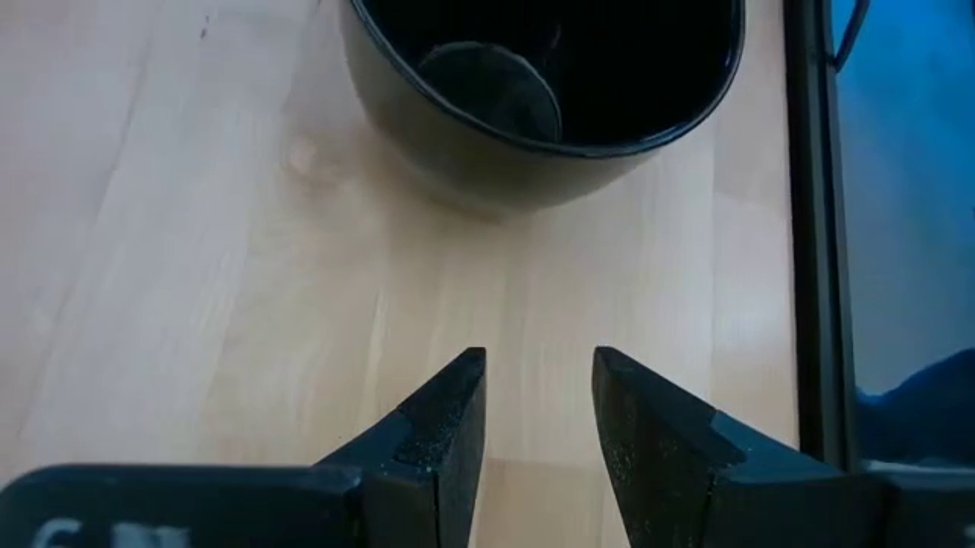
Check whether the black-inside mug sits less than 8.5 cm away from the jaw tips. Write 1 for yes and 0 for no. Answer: 0
